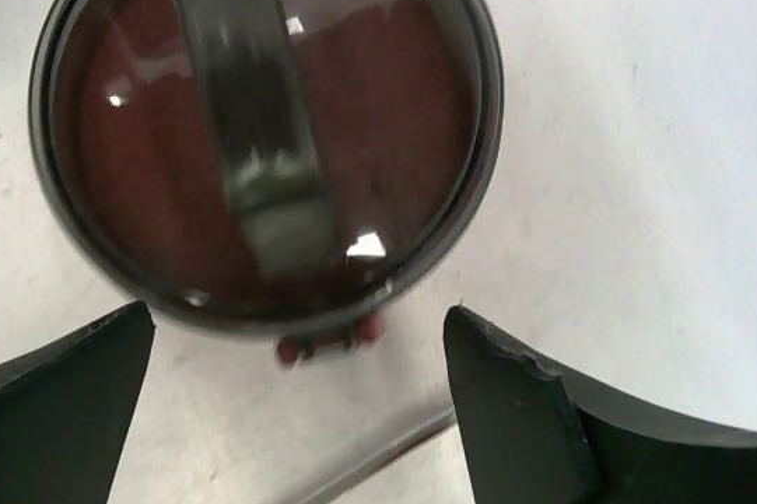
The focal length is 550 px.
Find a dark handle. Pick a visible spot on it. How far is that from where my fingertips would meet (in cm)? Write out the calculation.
Where the fingertips would meet: pixel (296, 317), depth ≈ 14.9 cm
Dark handle: pixel (252, 93), depth ≈ 12.8 cm
Ahead = object depth − fingertip depth = 12.8 − 14.9 = -2.1 cm
Right of the fingertips ≈ -0.9 cm
Down from the fingertips ≈ -5.5 cm
Straight-line distance = √(ahead² + right² + down²) = √((-2.1)² + (-0.9)² + (-5.5)²) = 6.0 cm
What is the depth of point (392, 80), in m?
0.155
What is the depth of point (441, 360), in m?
0.297
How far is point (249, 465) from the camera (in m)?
0.299
